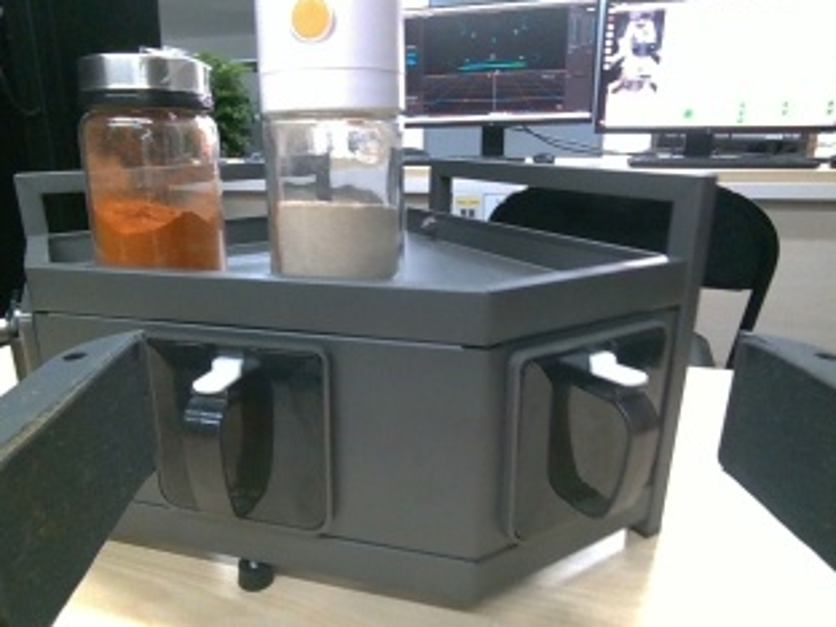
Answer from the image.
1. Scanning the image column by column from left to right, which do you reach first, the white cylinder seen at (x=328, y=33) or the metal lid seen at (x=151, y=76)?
the metal lid
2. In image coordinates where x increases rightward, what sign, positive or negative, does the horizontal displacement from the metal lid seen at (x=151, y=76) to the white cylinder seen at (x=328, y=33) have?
positive
